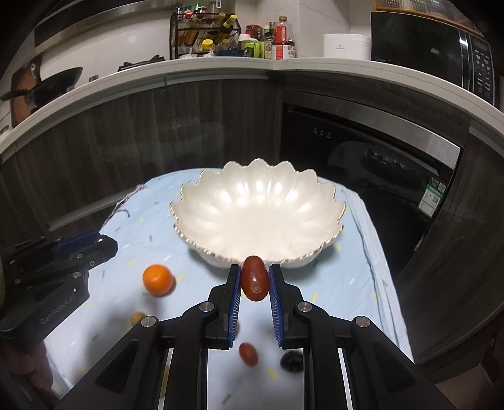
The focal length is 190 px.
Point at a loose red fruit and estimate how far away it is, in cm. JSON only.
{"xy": [247, 354], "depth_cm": 17.1}
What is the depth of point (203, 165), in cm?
66.4
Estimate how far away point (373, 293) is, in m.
0.230
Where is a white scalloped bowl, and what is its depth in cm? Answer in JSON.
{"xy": [258, 214], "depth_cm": 37.5}
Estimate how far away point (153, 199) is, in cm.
42.5
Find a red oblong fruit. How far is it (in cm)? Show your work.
Position in the image: (254, 282)
Endpoints: (248, 256), (260, 301)
Size in the image = sqrt((260 - 248)^2 + (301 - 256)^2) = 47 px
Real size: about 2.8 cm
Distance = focal length * real size / size in the image = 190 * 2.8 / 47 = 11.3 cm
